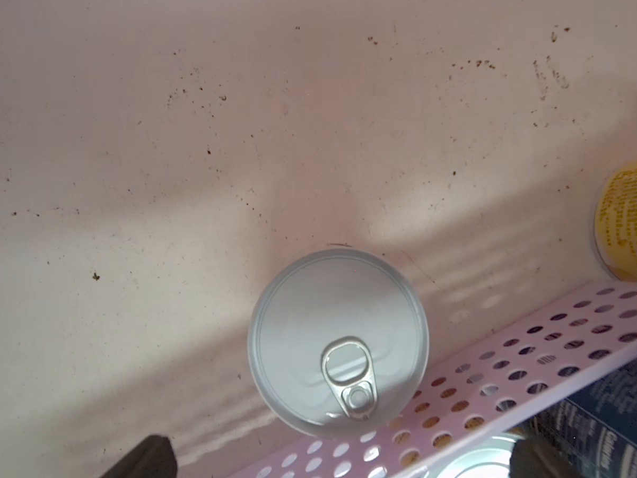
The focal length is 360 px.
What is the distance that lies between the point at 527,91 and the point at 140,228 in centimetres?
23.4

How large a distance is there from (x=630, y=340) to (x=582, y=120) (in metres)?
0.130

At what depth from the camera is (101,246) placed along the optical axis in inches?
8.09

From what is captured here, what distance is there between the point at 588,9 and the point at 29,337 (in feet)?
1.196

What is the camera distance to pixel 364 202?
8.08 inches

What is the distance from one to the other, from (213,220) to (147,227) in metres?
0.036

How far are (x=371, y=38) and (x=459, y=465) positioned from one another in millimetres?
207

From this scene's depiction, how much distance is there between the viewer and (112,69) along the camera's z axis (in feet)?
0.674

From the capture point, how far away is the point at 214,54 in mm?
205

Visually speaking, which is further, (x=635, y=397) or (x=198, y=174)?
(x=198, y=174)

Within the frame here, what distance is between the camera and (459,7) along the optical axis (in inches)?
8.07

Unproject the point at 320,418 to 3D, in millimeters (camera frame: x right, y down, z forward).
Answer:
(1, 71, 147)

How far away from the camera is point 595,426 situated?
129mm

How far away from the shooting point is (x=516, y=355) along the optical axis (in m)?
0.167

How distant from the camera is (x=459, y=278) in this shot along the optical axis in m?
0.205

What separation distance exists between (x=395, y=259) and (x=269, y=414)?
0.367 ft

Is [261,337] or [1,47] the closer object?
[261,337]

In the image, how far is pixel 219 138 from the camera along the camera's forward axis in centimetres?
20.5

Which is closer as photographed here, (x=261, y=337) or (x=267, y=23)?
(x=261, y=337)

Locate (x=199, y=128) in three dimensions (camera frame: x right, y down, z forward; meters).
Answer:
(-0.065, -0.057, 0.205)

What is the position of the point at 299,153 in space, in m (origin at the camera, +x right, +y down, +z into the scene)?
(-0.010, -0.045, 0.205)
